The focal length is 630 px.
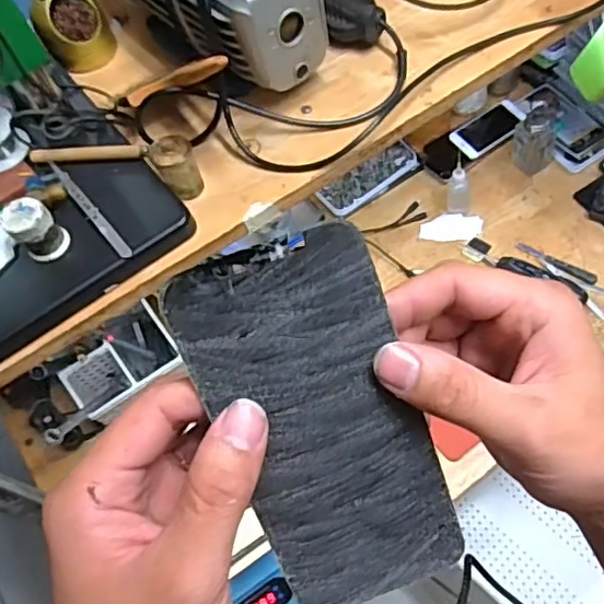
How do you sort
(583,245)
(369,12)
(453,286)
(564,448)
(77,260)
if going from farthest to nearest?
1. (583,245)
2. (369,12)
3. (77,260)
4. (453,286)
5. (564,448)

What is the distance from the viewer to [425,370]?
0.742 feet

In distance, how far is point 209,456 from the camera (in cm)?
22.0

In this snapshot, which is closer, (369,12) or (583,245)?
(369,12)

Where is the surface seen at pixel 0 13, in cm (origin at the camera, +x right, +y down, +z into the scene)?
(-22.0, -21.3, 53.6)

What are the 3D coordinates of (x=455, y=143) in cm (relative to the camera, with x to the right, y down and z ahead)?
(25.7, -25.9, 103.3)

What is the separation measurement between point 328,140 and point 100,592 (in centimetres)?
47.3

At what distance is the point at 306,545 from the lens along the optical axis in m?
0.253

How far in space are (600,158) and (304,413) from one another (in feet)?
3.101

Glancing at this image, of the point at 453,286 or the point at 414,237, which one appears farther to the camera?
the point at 414,237

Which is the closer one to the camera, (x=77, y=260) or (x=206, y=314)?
(x=206, y=314)

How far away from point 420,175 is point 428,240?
0.126 meters

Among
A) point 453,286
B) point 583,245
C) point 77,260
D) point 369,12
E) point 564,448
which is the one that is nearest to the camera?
point 564,448

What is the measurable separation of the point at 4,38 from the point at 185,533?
467 mm

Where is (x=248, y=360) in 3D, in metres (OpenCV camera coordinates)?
(-0.018, 0.022, 0.232)

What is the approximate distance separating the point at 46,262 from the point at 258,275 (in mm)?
390

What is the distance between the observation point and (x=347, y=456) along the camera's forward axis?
0.243 meters

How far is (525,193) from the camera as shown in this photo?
0.998 metres

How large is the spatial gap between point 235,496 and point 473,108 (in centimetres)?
101.0

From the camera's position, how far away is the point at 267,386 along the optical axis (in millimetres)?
234

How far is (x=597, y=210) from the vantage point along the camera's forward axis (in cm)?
94.3

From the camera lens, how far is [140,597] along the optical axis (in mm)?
209

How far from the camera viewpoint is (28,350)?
560 millimetres
